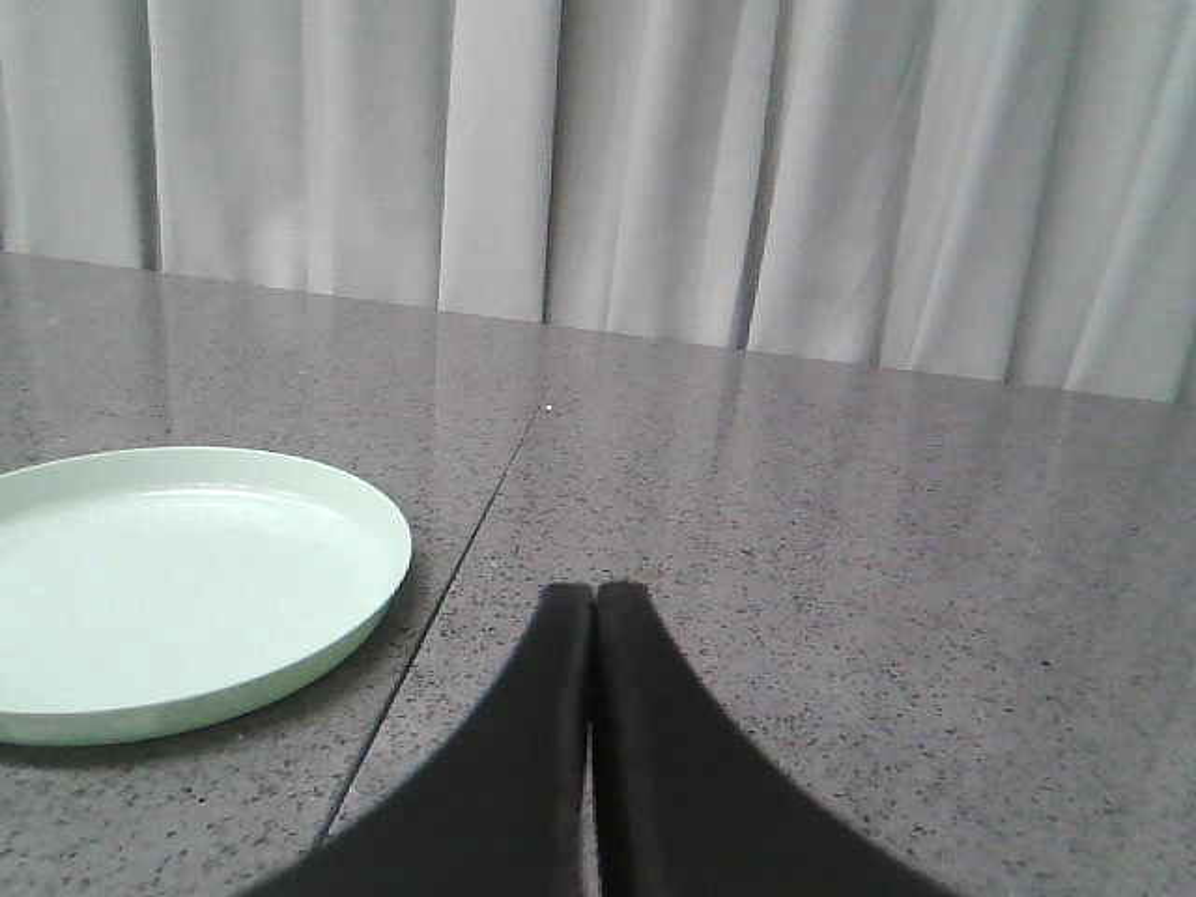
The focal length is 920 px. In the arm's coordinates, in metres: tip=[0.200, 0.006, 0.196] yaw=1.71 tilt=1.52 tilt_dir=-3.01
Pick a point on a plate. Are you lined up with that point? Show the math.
Plate: pixel (184, 587)
Where the gripper would land if it went straight down: below the image
Error right in the image ≈ -0.139 m
Error up in the image ≈ 0.199 m
Image right, in the arm's axes = (cos(yaw), sin(yaw)) = (cos(1.71), sin(1.71)) = (-0.139, 0.990)
Image up, in the arm's axes = (-sin(yaw), cos(yaw)) = (-0.990, -0.139)
Move = error right × image right + error up × image up = -0.139 × (-0.139, 0.990) + 0.199 × (-0.990, -0.139) = (-0.178, -0.165) m
Target = tip + move = (0.200, 0.006) + (-0.178, -0.165) = (0.022, -0.159) m
Distance to move = √((-0.178)² + (-0.165)²) = 0.243 m
Lined up (within 0.02 m)? 0.243 ≥ 0.02, so no
